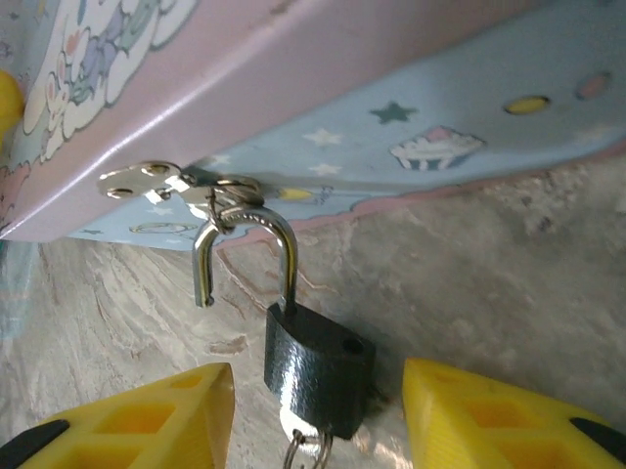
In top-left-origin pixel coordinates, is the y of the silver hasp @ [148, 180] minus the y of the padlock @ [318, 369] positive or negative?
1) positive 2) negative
2
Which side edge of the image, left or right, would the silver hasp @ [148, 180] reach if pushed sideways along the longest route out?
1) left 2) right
2
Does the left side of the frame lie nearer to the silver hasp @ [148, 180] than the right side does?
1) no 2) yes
2
